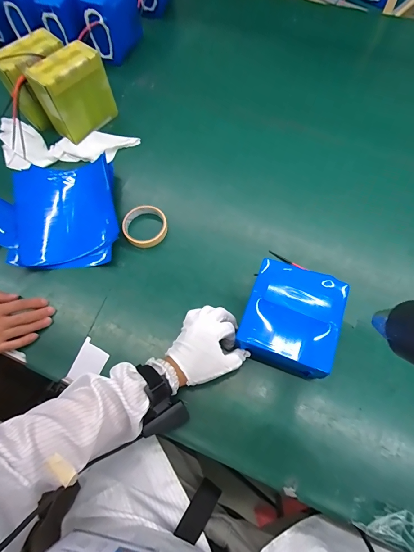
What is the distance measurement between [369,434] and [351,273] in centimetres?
26.1

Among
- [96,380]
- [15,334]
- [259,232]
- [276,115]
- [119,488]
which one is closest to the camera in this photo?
[96,380]

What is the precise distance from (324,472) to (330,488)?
0.76 inches

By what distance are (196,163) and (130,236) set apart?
0.736 feet

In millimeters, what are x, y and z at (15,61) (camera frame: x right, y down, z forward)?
(-384, -428, 606)

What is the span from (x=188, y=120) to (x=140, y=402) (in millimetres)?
619

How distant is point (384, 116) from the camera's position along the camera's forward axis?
2.295 ft

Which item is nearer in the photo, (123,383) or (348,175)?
(123,383)

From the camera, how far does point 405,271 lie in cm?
54.6

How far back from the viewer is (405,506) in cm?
41.0

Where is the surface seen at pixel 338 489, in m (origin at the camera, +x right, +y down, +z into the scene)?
(0.184, 0.298, 0.423)

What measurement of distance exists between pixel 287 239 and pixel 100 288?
37.3 cm

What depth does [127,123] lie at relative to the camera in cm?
73.1

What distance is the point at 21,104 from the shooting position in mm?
676

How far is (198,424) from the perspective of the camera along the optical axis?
46.8 cm

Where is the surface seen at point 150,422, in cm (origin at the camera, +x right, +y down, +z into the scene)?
(-7.9, 20.6, 42.6)

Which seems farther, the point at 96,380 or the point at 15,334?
the point at 15,334

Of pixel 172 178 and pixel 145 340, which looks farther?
pixel 172 178

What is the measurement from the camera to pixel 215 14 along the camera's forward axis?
2.756ft

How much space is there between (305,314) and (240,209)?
282 millimetres

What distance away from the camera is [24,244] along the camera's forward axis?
0.561m

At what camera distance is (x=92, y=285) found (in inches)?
22.19

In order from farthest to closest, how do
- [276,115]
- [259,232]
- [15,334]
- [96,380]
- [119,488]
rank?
[276,115], [259,232], [15,334], [119,488], [96,380]
